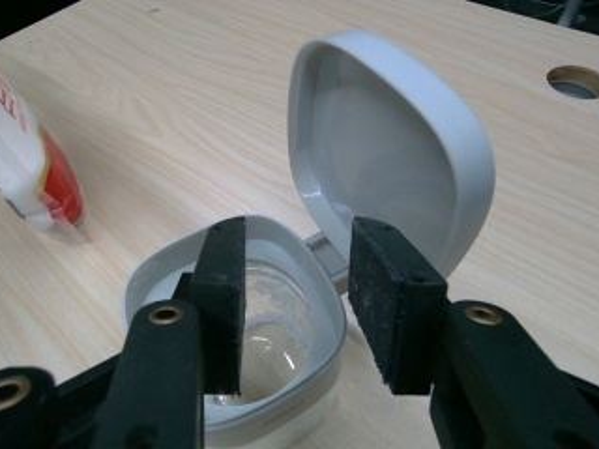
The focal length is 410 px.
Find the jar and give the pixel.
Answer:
(261, 309)

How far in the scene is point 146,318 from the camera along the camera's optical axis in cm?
6.7

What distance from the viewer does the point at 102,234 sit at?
287mm

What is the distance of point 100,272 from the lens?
10.59 inches

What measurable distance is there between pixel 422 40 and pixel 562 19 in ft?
4.439

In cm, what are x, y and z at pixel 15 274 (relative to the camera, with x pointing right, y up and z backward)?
(-20.0, -3.5, -26.8)

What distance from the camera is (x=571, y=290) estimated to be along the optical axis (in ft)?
0.860

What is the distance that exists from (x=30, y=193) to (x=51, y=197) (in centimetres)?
1.3

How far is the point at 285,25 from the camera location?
0.450m

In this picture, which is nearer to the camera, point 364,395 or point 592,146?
point 364,395

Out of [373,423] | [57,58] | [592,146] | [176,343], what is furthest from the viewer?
[57,58]

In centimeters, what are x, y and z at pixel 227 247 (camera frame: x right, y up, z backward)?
(-1.6, -0.5, -9.0)

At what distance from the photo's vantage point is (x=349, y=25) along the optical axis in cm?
44.6

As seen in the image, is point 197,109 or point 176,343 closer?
point 176,343

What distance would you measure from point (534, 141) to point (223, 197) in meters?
0.249

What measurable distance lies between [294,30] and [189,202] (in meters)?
0.252

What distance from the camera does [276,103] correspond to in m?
0.370

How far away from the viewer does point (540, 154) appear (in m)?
0.330

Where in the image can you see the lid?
(386, 148)
